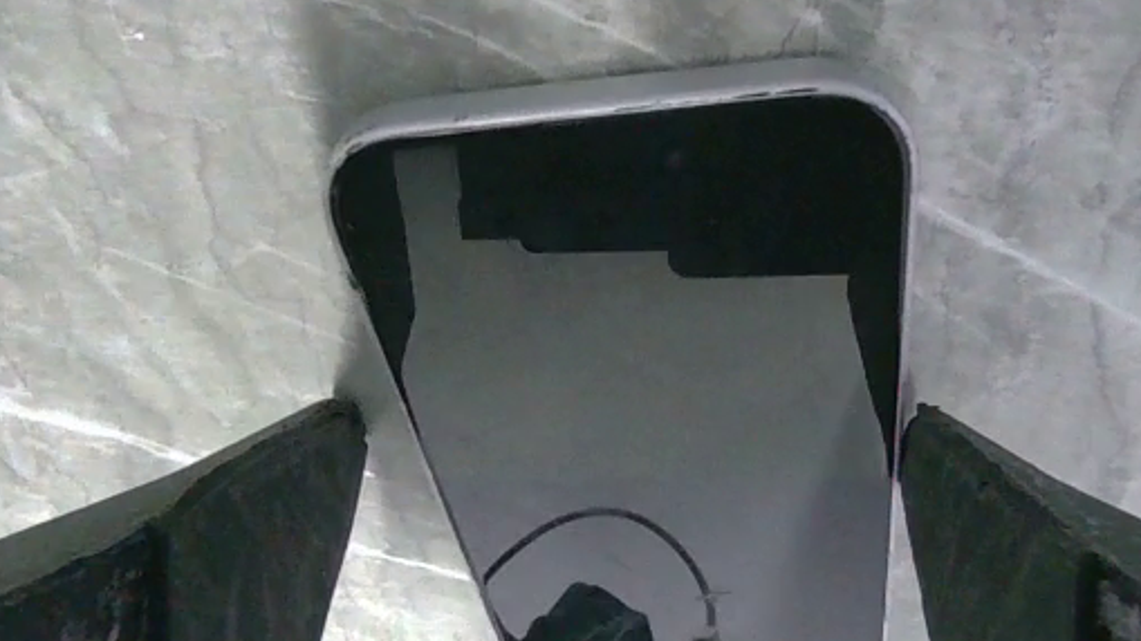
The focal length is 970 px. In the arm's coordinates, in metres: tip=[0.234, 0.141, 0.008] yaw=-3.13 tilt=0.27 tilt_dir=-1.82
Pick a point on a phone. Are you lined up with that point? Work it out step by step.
Phone: at (624, 236)
Spot straight below the gripper: (626, 417)
Gap right in the picture ≈ -0.001 m
Gap up in the picture ≈ 0.037 m
Picture right, in the arm's axes = (cos(yaw), sin(yaw)) = (cos(-3.13), sin(-3.13)) = (-1.000, -0.012)
Picture up, in the arm's axes = (-sin(yaw), cos(yaw)) = (0.012, -1.000)
Move = gap right · picture right + gap up · picture up = -0.001 · (-1.000, -0.012) + 0.037 · (0.012, -1.000) = (0.001, -0.037) m
Goal = tip + move = (0.234, 0.141) + (0.001, -0.037) = (0.235, 0.104) m
Distance to move = √(0.001² + (-0.037)²) = 0.037 m
Lined up (within 0.02 m)? 0.037 ≥ 0.02, so no
